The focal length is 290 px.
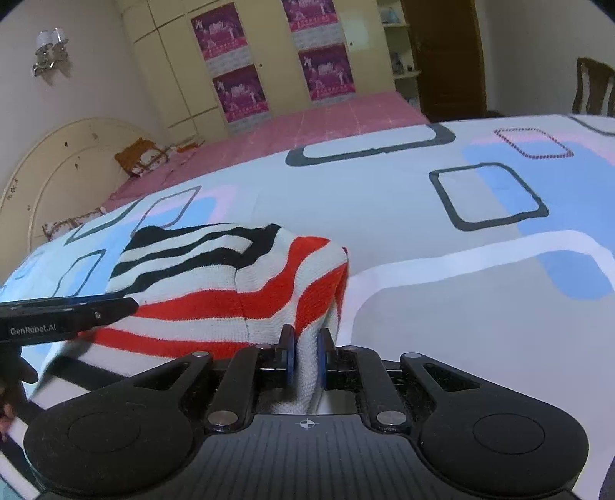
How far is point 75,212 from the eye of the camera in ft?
3.820

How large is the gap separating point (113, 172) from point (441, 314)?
1.995 metres

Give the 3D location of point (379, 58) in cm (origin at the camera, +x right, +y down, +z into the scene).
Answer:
(54.8, -159.1, 174.0)

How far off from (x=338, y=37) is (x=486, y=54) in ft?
4.225

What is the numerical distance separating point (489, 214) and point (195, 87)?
246.2cm

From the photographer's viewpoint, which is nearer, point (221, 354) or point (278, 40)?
point (221, 354)

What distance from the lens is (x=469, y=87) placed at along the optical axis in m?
1.851

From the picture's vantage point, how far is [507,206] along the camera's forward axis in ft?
0.658

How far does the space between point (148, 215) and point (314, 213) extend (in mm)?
291

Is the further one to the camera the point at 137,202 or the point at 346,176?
the point at 137,202

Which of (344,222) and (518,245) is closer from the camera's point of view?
(518,245)

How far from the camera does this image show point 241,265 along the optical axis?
8.47 inches

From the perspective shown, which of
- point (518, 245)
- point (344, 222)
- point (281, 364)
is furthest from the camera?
point (344, 222)

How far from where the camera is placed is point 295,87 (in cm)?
196.0

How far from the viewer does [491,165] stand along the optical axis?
0.249 metres

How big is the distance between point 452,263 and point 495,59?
2616 mm

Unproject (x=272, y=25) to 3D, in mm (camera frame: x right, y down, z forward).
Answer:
(-272, -1795, 1583)

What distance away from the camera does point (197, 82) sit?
73.62 inches

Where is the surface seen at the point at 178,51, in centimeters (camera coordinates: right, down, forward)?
(-103.6, -171.0, 164.5)

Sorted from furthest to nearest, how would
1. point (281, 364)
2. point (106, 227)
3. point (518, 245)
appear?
point (106, 227) → point (518, 245) → point (281, 364)

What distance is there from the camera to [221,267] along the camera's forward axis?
0.717 feet

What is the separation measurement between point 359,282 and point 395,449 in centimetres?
14.1

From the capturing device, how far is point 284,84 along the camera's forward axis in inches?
76.35
